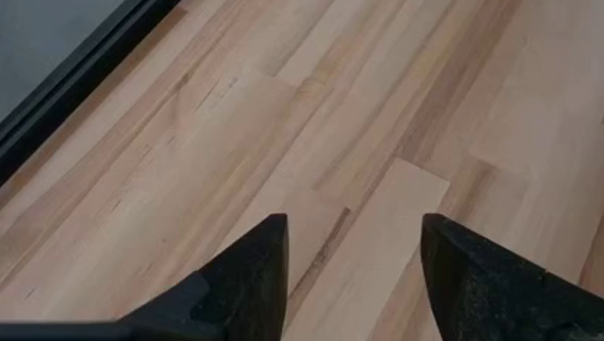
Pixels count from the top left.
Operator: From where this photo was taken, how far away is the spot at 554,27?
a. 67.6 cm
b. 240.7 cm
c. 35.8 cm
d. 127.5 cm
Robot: c
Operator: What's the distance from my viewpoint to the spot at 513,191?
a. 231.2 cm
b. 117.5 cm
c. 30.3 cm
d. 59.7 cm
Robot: c
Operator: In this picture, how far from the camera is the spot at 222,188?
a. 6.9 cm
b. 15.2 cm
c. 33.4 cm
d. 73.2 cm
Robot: c
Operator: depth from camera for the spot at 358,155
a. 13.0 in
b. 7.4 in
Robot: a
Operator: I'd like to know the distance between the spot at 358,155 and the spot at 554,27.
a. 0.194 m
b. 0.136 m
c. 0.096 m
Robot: a
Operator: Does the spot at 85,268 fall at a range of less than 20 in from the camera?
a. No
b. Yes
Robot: b
